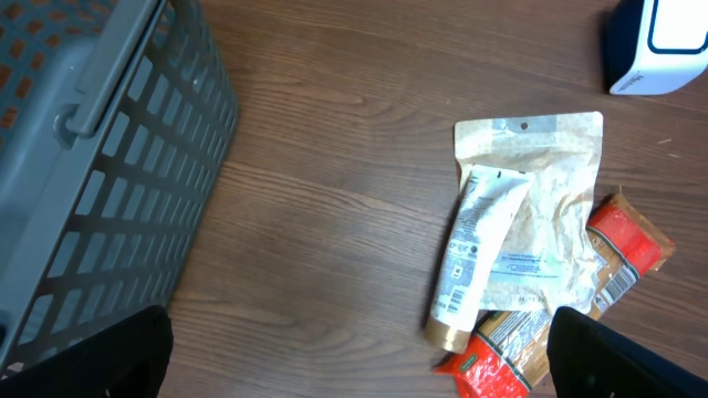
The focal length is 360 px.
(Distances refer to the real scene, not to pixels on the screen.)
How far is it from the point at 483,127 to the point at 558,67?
0.477ft

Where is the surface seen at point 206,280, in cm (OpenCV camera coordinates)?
(-17.8, 9.5, 42.4)

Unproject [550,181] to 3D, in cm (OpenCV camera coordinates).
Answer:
(21.6, -2.1, 39.7)

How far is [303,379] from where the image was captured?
16.25 inches

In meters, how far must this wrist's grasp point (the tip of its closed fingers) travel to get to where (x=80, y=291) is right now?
0.220

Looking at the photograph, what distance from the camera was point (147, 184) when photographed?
260mm

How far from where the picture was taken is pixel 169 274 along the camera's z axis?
37.1cm

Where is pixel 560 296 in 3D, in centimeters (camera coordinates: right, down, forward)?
(22.0, 10.4, 38.4)

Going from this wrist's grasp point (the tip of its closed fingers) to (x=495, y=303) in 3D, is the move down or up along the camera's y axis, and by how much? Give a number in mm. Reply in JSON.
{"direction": "down", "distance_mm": 80}

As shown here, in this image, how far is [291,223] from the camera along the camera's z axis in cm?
43.6

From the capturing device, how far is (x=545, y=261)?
387 millimetres

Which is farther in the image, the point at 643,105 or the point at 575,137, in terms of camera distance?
the point at 643,105

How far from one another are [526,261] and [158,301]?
39.0 cm

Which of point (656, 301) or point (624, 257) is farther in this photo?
point (656, 301)

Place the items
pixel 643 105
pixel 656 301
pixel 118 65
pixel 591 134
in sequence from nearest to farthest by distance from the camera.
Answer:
pixel 118 65
pixel 591 134
pixel 656 301
pixel 643 105

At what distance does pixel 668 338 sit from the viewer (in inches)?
16.96

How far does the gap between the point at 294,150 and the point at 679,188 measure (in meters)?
0.496

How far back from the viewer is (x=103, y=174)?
0.705 ft

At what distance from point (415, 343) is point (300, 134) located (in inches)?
11.38

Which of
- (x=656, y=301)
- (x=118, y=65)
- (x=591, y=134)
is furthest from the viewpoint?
(x=656, y=301)

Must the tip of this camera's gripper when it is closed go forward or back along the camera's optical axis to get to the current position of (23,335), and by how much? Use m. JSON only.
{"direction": "forward", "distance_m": 0.098}

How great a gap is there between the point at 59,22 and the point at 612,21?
68.5 centimetres

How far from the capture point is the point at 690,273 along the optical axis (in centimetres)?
44.3

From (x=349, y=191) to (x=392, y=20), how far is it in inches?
9.44

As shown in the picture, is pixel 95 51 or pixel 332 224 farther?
pixel 332 224

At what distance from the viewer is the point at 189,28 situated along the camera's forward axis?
24.9 centimetres

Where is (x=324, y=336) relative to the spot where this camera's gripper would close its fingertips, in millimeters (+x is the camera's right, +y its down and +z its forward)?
(-36, 126, 325)
